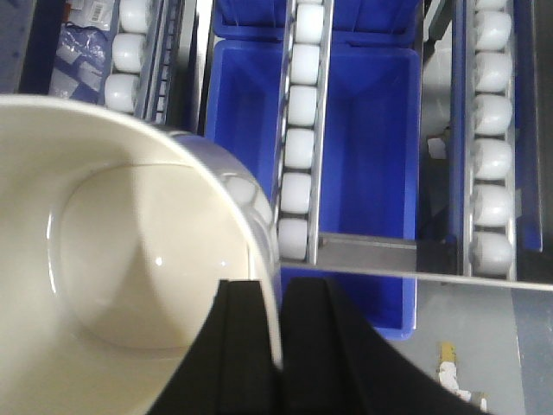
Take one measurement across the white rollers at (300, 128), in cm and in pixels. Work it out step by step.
Actual size ~ 2.8 cm
Edges: (280, 127), (315, 130)
Size in the image = sqrt((315 - 280)**2 + (130 - 127)**2) = 35 px
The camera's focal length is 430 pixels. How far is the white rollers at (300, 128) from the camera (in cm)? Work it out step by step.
Depth = focal length * actual size / size in the image = 430 * 2.8 / 35 = 34.4 cm
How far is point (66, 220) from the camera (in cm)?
17.5
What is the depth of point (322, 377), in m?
0.08
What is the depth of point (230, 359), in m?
0.08
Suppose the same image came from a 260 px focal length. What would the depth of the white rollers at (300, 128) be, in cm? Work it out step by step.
Depth = focal length * actual size / size in the image = 260 * 2.8 / 35 = 20.8 cm
